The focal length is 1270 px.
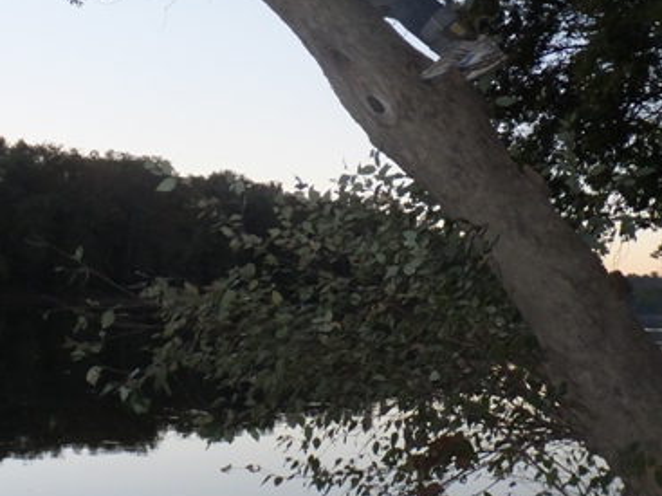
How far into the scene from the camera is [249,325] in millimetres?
6085

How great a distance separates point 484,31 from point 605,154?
26.2 feet

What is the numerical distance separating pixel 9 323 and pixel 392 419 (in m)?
39.4

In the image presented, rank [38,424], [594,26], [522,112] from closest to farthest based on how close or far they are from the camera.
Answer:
[594,26] < [522,112] < [38,424]

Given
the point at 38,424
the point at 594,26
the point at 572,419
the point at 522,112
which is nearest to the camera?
the point at 572,419

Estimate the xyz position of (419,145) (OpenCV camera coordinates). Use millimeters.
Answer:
(336, -394, 4876)

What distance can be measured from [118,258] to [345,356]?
189ft

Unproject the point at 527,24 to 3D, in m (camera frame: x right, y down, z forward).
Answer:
(1.89, -2.16, 12.31)

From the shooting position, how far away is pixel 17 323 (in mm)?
44438

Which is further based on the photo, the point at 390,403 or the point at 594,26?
the point at 594,26

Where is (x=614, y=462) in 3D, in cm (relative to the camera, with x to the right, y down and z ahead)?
(111, 84, 515)

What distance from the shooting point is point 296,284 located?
6.44 m

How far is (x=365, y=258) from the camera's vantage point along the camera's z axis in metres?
6.10

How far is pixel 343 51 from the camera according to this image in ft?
15.8

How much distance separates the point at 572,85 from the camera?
40.6ft

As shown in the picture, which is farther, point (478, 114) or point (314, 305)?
point (314, 305)

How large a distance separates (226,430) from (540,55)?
741 cm

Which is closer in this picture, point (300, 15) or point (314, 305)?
point (300, 15)

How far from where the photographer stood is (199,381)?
25.5 metres

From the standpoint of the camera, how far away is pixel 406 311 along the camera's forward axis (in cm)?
619

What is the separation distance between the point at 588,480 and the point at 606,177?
159 cm

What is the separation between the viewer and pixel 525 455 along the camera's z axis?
6.30 meters

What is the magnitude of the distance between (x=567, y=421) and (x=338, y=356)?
1.09m
